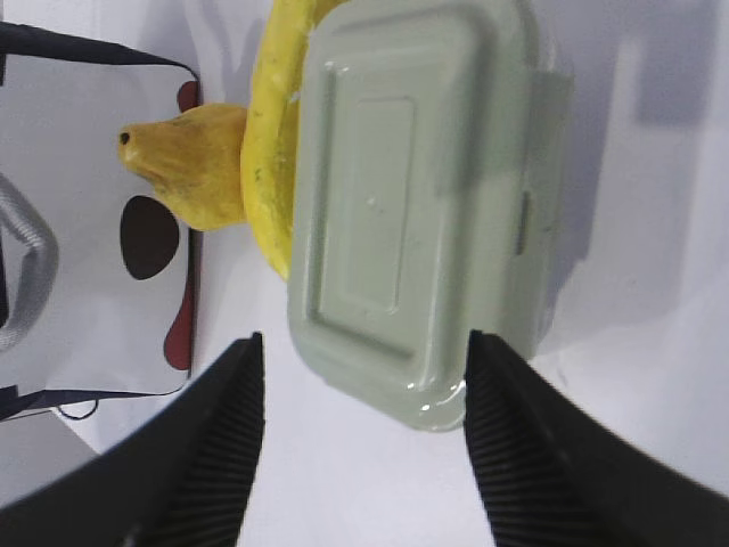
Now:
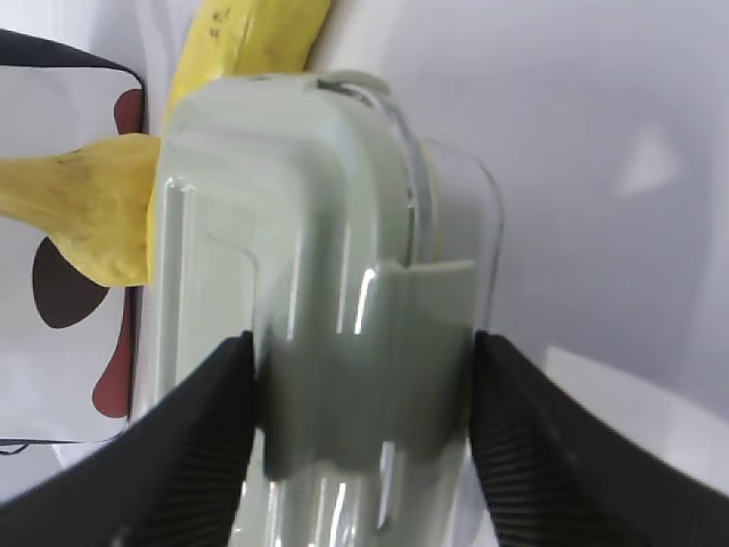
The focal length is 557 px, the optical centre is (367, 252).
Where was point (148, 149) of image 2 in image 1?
[237, 110]
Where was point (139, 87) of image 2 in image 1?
[195, 79]
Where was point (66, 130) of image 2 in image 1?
[140, 115]
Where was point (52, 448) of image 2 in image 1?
[89, 441]
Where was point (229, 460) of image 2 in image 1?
on the gripper
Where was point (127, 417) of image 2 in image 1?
[188, 371]
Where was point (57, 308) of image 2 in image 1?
[139, 261]
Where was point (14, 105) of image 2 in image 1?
[100, 93]
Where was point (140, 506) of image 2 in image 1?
on the gripper
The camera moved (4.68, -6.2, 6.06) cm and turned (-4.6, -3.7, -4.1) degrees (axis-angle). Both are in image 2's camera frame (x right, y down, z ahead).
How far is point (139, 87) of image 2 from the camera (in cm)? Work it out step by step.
In image 1: (195, 79)
Lens distortion: small
Without the rotation = (195, 79) rotated by (4.6, 3.7, 4.1) degrees = (244, 21)
Parallax in x = 244 - 139 = 105 px
Pixels from centre = 244 - 367 = -123 px
Depth = (focal length * move right - pixels from centre * move ahead) / parallax = (557 * 4.68 - (-123) * 6.06) / 105 = (2606.76 - (-745.38)) / 105 = 3352.14 / 105 = 31.9 cm
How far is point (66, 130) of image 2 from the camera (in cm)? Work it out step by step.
In image 1: (140, 115)
Lens distortion: small
Without the rotation = (140, 115) rotated by (4.6, 3.7, 4.1) degrees = (188, 56)
Parallax in x = 188 - 66 = 122 px
Pixels from centre = 188 - 367 = -179 px
Depth = (focal length * move right - pixels from centre * move ahead) / parallax = (557 * 4.68 - (-179) * 6.06) / 122 = (2606.76 - (-1084.74)) / 122 = 3691.5 / 122 = 30.3 cm
